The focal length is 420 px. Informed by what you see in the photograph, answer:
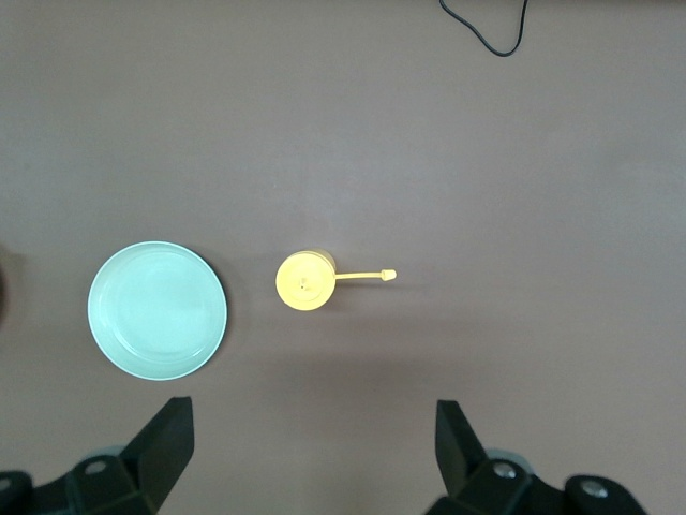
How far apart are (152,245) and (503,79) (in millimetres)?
548

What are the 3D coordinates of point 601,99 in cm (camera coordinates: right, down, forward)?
(36.4, -22.7, 58.4)

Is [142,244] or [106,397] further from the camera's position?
[106,397]

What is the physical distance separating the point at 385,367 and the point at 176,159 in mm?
428

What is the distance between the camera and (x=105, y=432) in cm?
62.2

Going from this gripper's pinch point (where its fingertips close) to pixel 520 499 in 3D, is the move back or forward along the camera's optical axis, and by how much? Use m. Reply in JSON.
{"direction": "back", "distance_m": 0.069}

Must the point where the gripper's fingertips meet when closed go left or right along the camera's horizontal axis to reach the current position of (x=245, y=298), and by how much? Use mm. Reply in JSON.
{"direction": "left", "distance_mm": 135}

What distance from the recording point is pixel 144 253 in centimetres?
59.0

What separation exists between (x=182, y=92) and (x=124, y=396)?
45.6 cm

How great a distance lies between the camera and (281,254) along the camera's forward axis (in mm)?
602

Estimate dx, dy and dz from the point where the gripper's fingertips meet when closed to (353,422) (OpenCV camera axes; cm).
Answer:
(2.2, 18.2, 45.1)

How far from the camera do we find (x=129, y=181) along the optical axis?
599mm

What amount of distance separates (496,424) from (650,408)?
22.8cm

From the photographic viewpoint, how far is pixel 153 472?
0.120m

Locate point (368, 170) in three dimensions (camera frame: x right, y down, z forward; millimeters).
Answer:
(32, -127, 593)

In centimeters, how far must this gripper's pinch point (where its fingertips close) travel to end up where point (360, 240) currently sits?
44.5

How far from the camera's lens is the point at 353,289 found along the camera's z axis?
1.979 ft

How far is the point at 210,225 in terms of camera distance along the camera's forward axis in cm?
60.1

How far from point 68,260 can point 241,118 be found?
331 mm

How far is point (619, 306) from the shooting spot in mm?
600

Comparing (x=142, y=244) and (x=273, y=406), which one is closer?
(x=142, y=244)

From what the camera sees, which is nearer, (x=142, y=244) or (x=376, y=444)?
(x=142, y=244)

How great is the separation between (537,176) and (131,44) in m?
0.611

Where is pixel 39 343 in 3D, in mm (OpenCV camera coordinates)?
(-459, 127, 615)

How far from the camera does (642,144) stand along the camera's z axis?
23.09 inches
